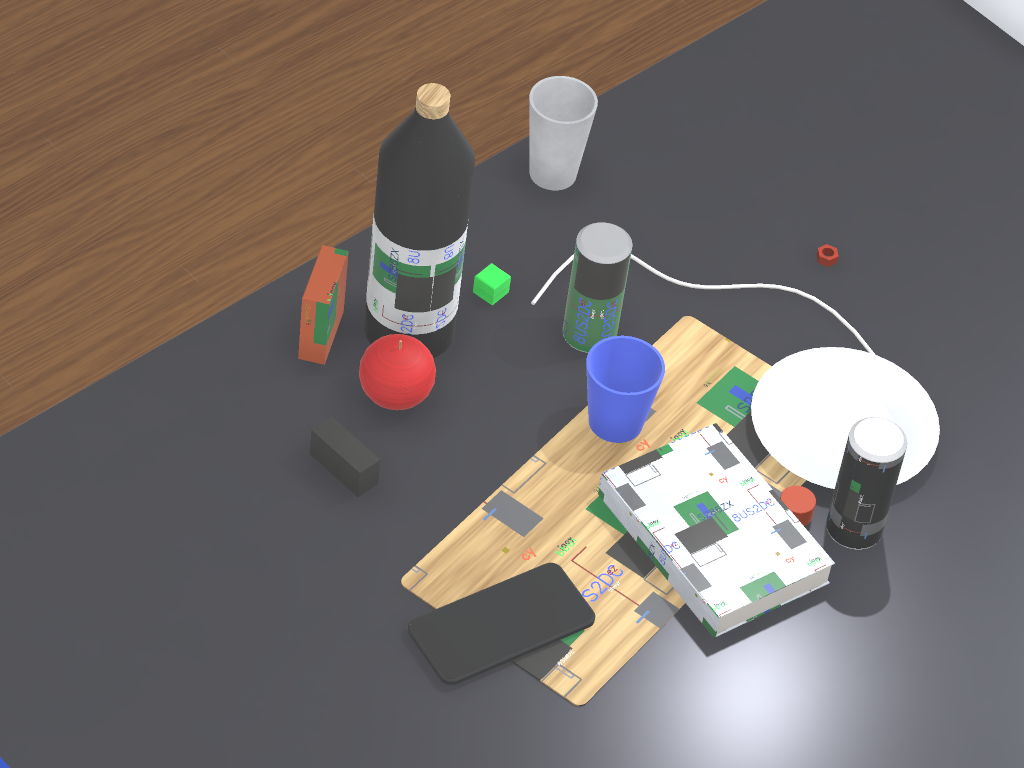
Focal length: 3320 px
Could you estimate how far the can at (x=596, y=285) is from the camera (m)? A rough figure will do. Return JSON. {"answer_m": 3.1}
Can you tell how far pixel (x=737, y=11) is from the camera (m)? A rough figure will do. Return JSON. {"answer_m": 4.4}
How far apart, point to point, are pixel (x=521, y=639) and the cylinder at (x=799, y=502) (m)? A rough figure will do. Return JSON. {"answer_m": 0.3}
